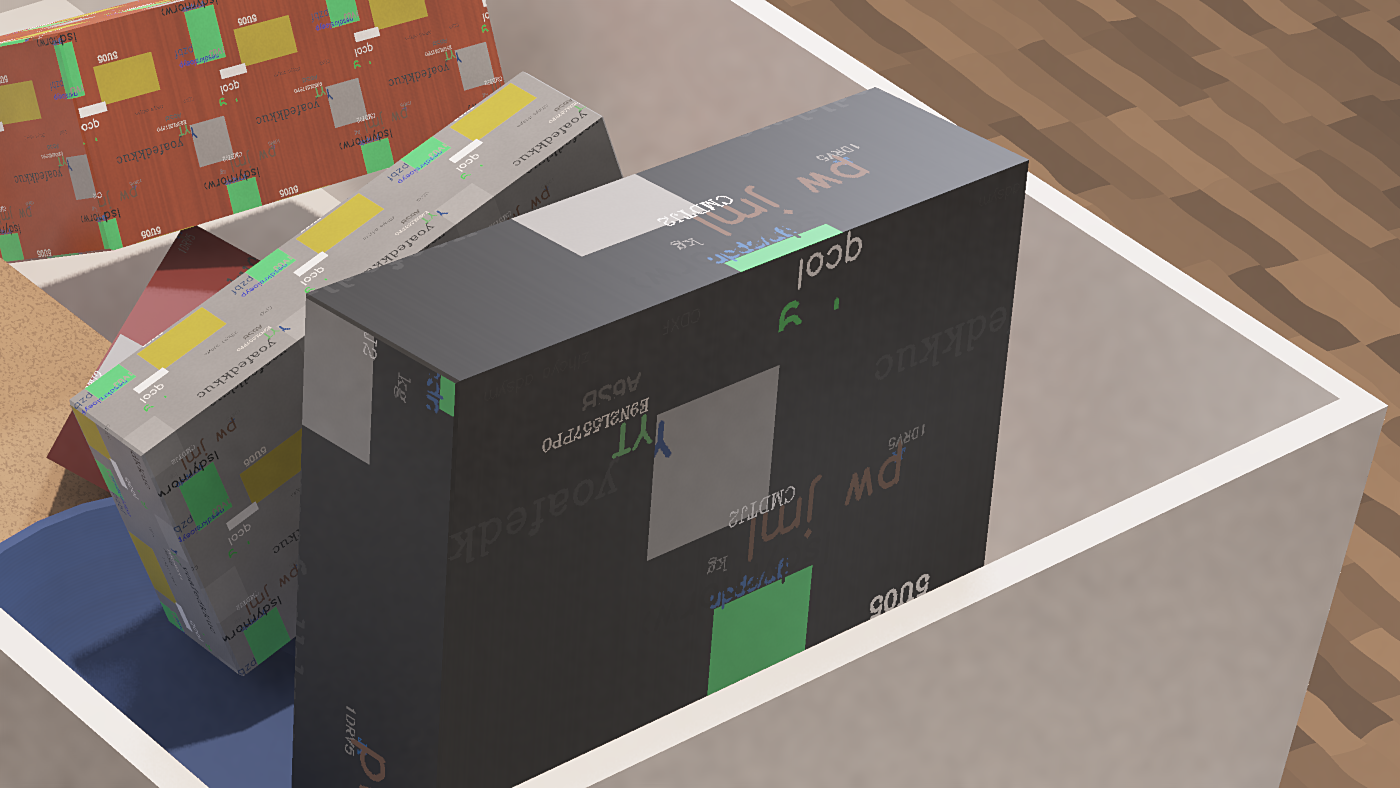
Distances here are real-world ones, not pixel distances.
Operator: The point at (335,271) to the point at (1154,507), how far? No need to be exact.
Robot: 0.2m
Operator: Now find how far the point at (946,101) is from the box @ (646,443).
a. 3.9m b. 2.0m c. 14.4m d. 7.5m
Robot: b. 2.0m
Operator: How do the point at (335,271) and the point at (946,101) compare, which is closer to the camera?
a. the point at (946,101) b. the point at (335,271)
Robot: b. the point at (335,271)
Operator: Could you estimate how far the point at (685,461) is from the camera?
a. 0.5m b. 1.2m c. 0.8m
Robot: b. 1.2m
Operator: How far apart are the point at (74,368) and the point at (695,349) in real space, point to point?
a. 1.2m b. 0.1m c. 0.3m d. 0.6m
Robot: c. 0.3m
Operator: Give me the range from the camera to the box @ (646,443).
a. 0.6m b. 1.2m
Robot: b. 1.2m
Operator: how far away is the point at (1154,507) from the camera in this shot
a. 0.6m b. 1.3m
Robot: b. 1.3m
